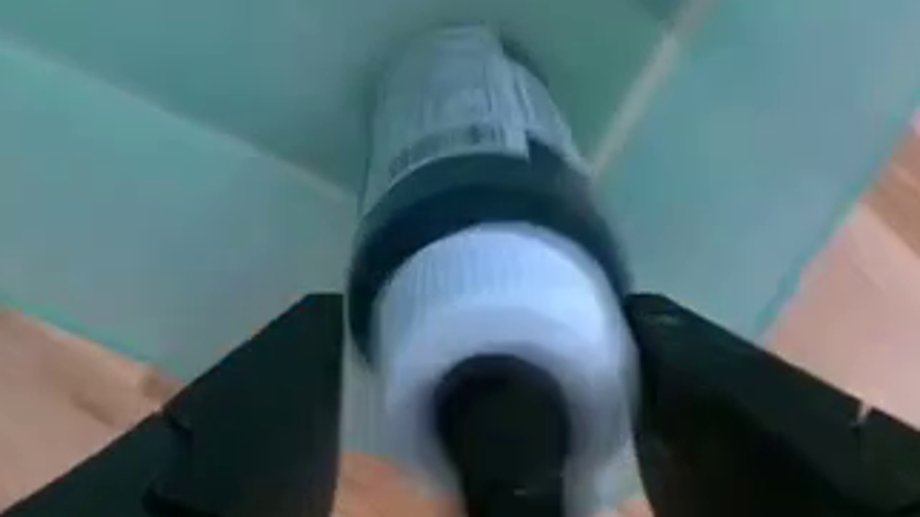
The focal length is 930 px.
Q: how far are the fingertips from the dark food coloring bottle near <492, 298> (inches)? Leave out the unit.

1.0

